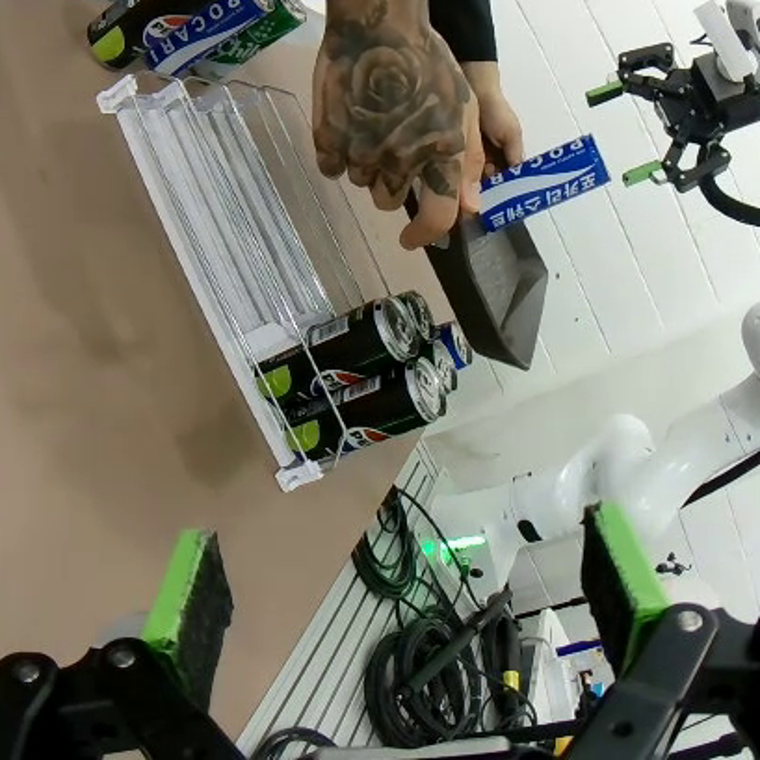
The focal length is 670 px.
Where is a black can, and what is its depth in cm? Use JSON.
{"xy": [357, 346], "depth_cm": 52.6}
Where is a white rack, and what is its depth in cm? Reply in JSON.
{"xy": [222, 166], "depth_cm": 64.5}
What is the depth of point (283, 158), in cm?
79.1
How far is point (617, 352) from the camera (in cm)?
214.2
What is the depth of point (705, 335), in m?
2.06
